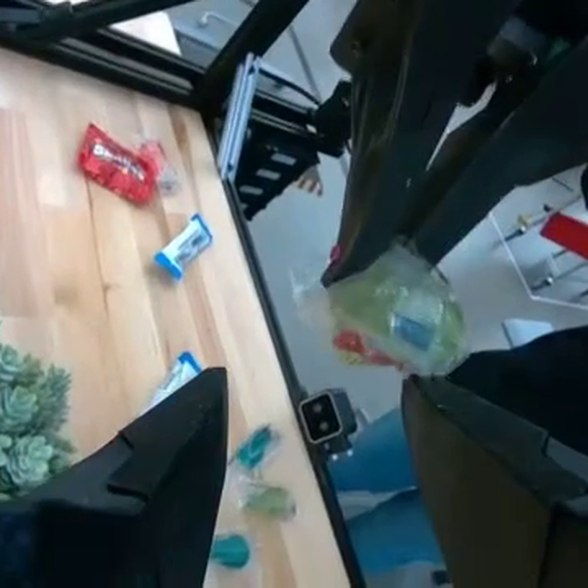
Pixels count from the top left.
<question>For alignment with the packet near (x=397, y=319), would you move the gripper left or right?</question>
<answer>right</answer>
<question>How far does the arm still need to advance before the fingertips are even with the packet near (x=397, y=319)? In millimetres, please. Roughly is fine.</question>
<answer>about 11 mm</answer>
